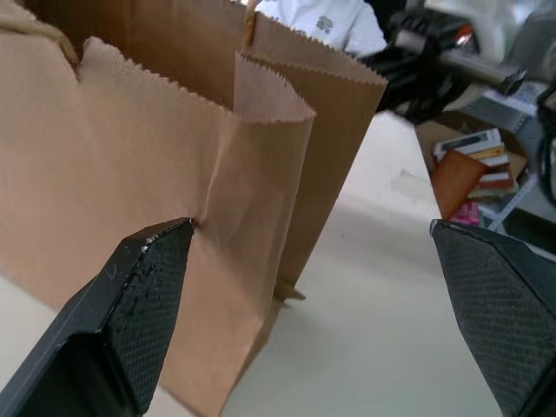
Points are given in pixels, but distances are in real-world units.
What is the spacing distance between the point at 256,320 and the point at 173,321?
0.04m

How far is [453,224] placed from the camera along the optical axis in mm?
89

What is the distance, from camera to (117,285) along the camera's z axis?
0.205ft

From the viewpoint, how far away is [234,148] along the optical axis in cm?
8.3

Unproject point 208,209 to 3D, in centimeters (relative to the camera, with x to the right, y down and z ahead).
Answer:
(-2.0, 0.0, 9.7)

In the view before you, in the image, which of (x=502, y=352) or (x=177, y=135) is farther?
(x=177, y=135)

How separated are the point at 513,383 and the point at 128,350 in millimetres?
74

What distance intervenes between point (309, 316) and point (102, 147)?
0.570ft

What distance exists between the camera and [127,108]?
9.1 centimetres

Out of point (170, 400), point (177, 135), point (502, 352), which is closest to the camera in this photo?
point (502, 352)

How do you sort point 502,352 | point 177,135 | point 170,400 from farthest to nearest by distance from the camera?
1. point 170,400
2. point 177,135
3. point 502,352

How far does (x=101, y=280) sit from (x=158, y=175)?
4.1 cm

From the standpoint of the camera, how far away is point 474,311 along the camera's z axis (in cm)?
8.0

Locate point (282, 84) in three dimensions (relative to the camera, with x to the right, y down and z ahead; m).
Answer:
(0.001, -0.031, 0.086)

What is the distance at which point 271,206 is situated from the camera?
0.301 ft

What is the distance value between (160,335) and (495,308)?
0.07 meters

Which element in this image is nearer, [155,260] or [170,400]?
[155,260]

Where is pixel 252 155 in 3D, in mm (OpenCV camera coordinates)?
(-6, -13, 82)

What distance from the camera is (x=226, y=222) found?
0.318 ft

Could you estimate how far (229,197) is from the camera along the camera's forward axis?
0.09 m

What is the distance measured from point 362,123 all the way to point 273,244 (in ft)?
0.19

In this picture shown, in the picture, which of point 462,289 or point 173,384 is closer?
point 462,289

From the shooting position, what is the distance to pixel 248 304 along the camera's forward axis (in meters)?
0.12
